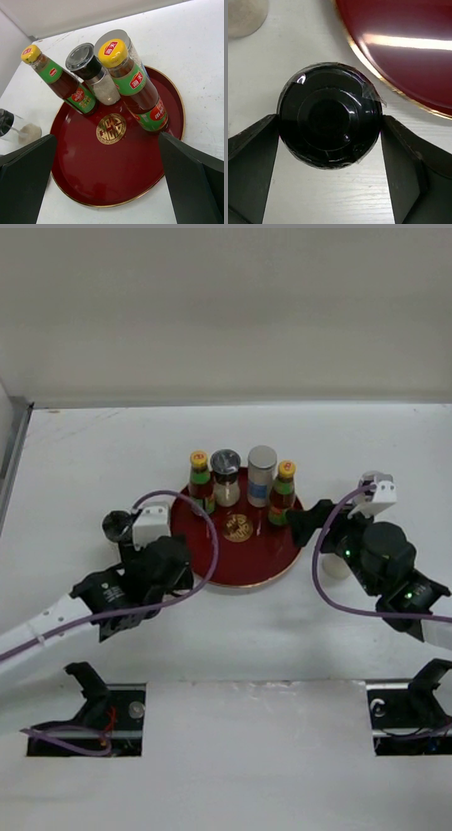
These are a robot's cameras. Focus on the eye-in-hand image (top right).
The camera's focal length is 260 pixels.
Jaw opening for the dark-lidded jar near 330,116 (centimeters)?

5.6 centimeters.

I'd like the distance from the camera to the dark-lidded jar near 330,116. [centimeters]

13.6 centimeters.

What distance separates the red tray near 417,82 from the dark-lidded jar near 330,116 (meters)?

0.149 meters.

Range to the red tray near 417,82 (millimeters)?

258 millimeters.

